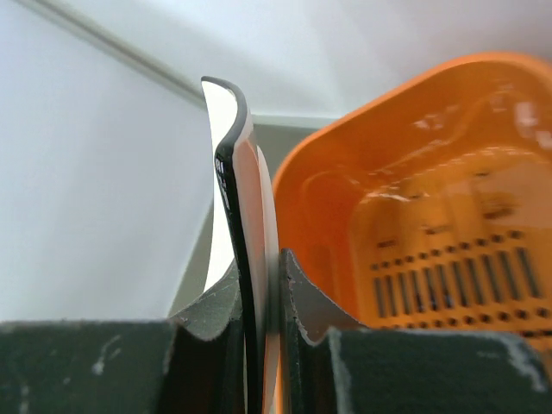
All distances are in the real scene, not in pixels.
Operator: How far would I have to move to get from the point at <70, 109> to the point at <103, 222> in a straight line? No need to be exact.
Robot: roughly 230mm
Operator: So is the point at <262, 46> further from the camera than 240mm, would you say? Reply YES or NO.
Robot: YES
Operator: Please determine how far apart the point at <141, 233> and the point at <159, 32> are. No need to be exact.
Robot: roughly 426mm
Operator: For my depth test, please say which of the point at <141, 233> and the point at <121, 44> is the farther object.
Robot: the point at <141, 233>
Operator: Is it the point at <103, 222> or the point at <159, 32> that's closer to the camera?
Robot: the point at <159, 32>
Operator: whats closer to the camera the point at <70, 109> or the point at <536, 307>
Robot: the point at <536, 307>
Operator: How distant is the point at <121, 44> from the point at <536, 307>? No need to be exact.
Robot: roughly 748mm
